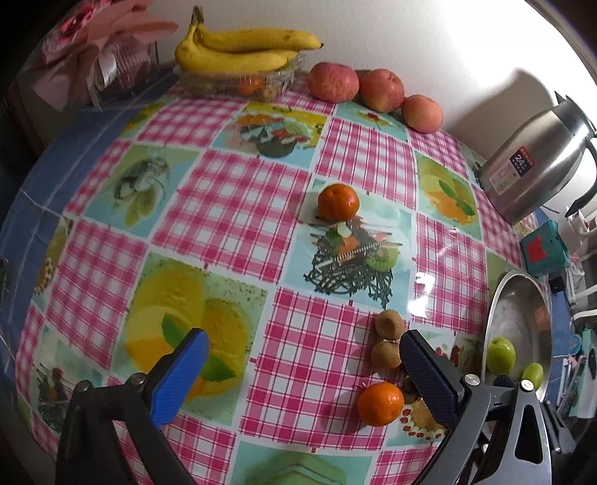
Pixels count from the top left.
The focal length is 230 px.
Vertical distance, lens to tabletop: 179 mm
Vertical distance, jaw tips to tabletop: 46 mm
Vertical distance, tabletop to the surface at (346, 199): 28 mm
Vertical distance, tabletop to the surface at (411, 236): 0 mm
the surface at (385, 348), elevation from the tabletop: 20 mm
